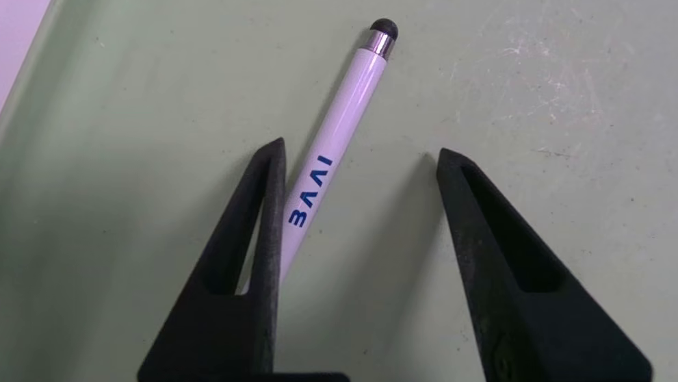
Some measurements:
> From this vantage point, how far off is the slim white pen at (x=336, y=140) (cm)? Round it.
12 cm.
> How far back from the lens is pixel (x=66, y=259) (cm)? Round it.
13 cm.
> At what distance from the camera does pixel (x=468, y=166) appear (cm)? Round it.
12 cm.
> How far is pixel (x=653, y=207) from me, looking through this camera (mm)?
135 mm.
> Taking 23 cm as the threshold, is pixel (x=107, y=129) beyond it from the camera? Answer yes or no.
No.
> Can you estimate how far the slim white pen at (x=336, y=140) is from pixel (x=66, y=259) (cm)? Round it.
9 cm.
